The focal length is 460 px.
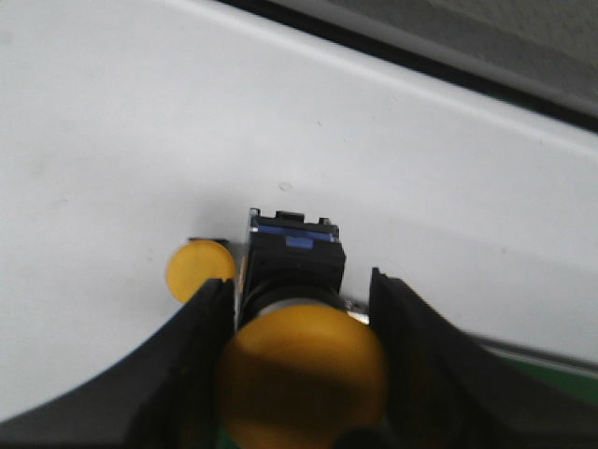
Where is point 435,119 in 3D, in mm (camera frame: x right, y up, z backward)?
(107, 66, -361)

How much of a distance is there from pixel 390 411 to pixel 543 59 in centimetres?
26.2

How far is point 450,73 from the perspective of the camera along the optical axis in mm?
363

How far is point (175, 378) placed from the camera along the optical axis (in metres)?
0.075

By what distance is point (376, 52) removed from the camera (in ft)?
1.167

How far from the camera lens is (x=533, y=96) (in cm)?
37.0

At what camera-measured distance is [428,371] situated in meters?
0.084

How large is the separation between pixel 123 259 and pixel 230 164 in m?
0.098

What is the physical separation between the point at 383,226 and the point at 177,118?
172 mm

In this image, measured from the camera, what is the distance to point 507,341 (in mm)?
356

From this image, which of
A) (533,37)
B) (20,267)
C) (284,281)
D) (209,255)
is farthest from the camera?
(20,267)

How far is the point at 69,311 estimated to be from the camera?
0.309 m

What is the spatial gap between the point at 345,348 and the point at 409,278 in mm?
265

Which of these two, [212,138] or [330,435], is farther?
[212,138]

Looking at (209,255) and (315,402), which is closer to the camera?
(315,402)

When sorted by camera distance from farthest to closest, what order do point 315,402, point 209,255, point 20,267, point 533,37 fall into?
point 20,267, point 533,37, point 209,255, point 315,402

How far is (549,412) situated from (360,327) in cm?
4.2

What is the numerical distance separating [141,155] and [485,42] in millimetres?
238

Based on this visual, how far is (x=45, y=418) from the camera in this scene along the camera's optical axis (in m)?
0.063

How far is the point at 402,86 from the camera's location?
35.8 cm

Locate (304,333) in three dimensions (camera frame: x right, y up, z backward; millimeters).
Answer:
(1, -27, -95)

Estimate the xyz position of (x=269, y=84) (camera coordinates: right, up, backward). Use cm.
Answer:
(-2.2, 8.9, -34.1)

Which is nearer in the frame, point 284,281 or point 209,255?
point 284,281
